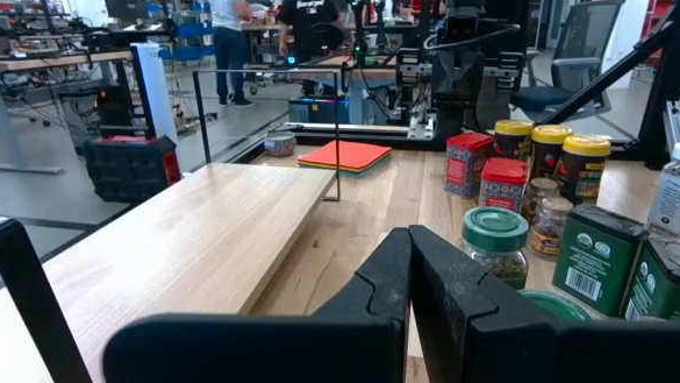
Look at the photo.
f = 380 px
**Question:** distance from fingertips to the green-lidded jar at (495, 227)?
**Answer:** ~16.8 cm

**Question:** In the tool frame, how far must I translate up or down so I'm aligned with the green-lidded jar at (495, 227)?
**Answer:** 6.6 cm down

